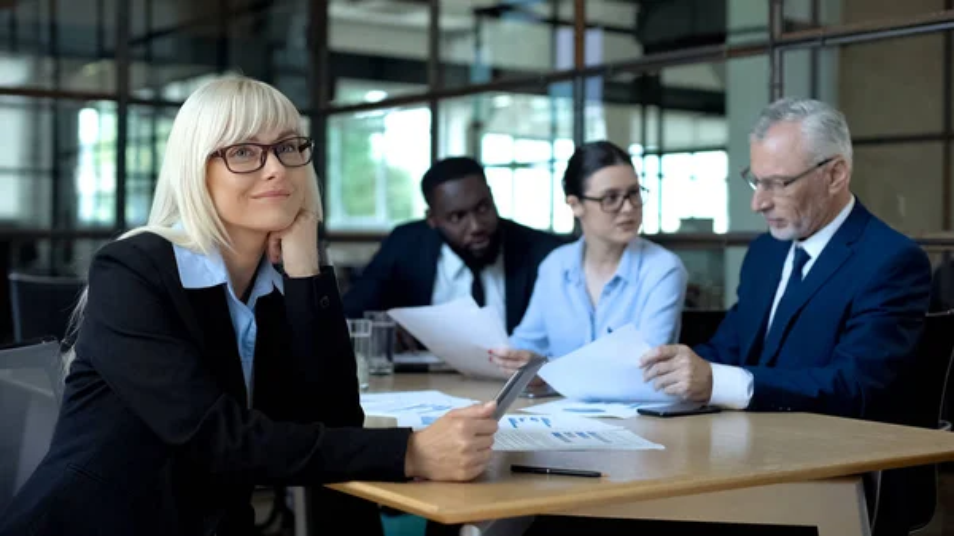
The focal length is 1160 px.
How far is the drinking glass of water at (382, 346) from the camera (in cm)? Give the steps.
Opposite edges: (379, 311), (385, 374)
True span ≈ 16.4 cm
Span in pixels = √((385 - 379)² + (374 - 311)²) = 63 px
Distance = focal length · true span / span in pixels = 1160 · 16.4 / 63 = 302.0 cm
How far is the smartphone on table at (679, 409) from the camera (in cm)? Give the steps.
Opposite edges: (638, 413), (716, 406)
True span ≈ 15.3 cm
Span in pixels = √((716 - 638)² + (413 - 406)²) = 78 px
Distance = focal length · true span / span in pixels = 1160 · 15.3 / 78 = 227.5 cm
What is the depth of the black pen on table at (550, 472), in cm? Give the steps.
Opposite edges: (510, 468), (602, 474)
True span ≈ 13.0 cm
Span in pixels = √((602 - 510)² + (474 - 468)²) = 92 px
Distance = focal length · true span / span in pixels = 1160 · 13.0 / 92 = 163.9 cm
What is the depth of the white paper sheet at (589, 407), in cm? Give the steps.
Opposite edges: (520, 410), (658, 404)
True span ≈ 27.8 cm
Span in pixels = √((658 - 520)² + (410 - 404)²) = 138 px
Distance = focal length · true span / span in pixels = 1160 · 27.8 / 138 = 233.7 cm
